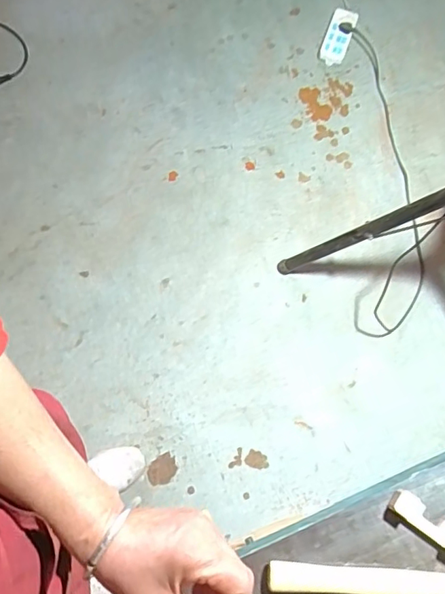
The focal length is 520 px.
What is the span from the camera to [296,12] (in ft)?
5.337

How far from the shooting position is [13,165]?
57.47 inches

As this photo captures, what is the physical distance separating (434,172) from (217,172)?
0.627m

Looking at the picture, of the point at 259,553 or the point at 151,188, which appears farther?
the point at 151,188

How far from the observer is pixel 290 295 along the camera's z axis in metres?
1.390

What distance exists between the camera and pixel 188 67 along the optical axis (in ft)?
5.116

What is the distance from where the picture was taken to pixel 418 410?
4.265 feet

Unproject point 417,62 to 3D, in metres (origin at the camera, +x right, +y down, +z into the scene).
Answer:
(0.599, -0.718, 1.605)

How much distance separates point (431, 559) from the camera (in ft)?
1.666

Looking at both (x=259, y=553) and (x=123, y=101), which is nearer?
(x=259, y=553)

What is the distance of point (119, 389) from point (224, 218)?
1.782 ft

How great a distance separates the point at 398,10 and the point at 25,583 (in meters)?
1.832

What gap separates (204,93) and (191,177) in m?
0.277

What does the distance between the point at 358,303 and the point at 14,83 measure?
1.161 metres

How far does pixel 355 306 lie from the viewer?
1.383 m

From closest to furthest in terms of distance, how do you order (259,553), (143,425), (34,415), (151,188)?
1. (34,415)
2. (259,553)
3. (143,425)
4. (151,188)

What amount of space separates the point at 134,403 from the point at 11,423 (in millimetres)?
960

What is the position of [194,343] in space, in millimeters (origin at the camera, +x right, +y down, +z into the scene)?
(-73, 121, 1353)

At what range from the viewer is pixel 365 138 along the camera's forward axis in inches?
60.26

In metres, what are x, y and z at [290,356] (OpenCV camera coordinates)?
(0.177, 0.155, 1.357)

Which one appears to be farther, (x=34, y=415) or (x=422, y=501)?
(x=422, y=501)

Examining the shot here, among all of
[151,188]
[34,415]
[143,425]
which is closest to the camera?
[34,415]

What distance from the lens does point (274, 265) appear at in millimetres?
1413
